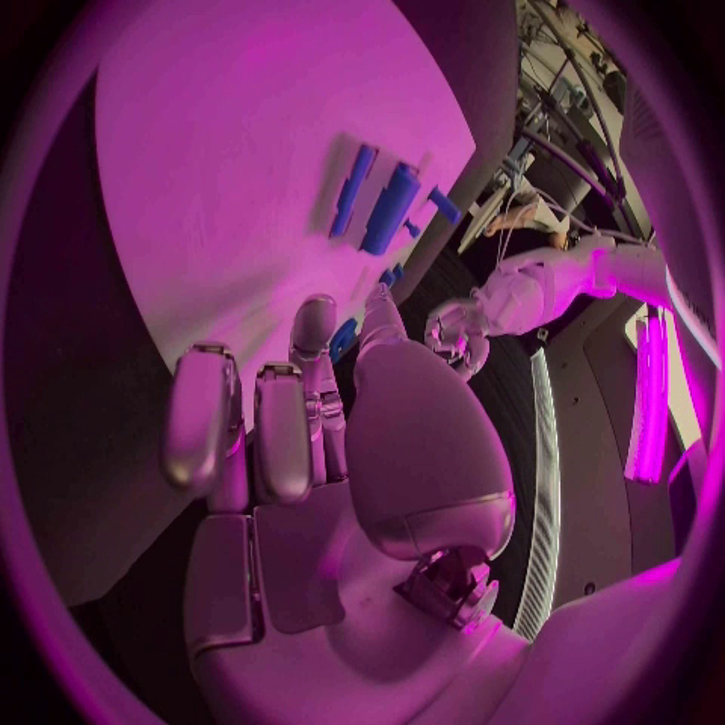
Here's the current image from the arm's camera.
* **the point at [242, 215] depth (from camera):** 7.8 cm
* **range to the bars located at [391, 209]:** 13.0 cm
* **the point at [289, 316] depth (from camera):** 17.7 cm
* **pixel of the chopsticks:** Not in frame
